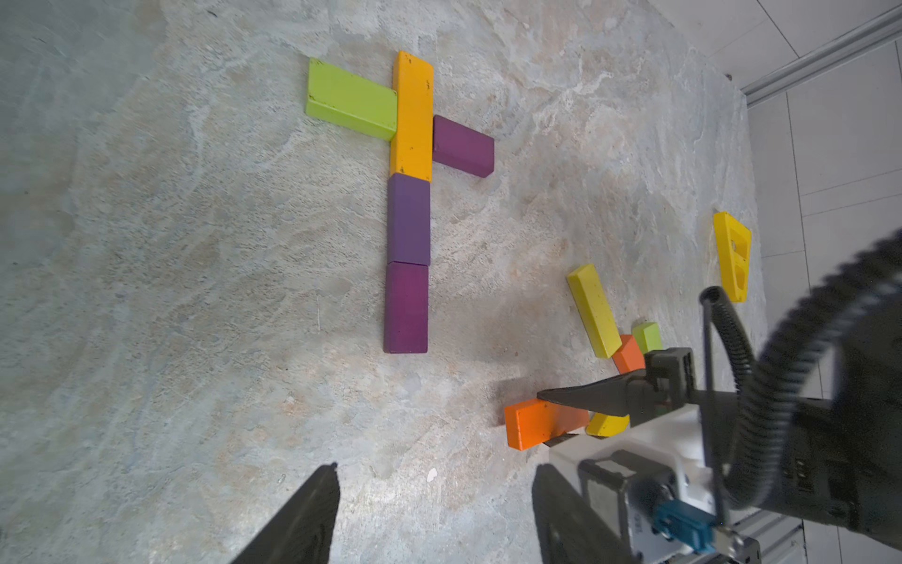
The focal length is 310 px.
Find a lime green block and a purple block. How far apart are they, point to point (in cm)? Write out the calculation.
Lime green block: at (352, 100), depth ≈ 21.0 cm
Purple block: at (462, 144), depth ≈ 25.2 cm
Offset across the image ≈ 7.7 cm
Depth offset = 25.2 - 21.0 = 4.2 cm
Straight-line distance = √(offset across the image² + depth offset²) = √(7.7² + 4.2²) = 8.8 cm
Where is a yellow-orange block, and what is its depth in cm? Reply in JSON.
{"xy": [412, 114], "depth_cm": 23.2}
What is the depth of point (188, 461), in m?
0.162
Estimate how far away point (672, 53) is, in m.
0.486
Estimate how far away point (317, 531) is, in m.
0.078
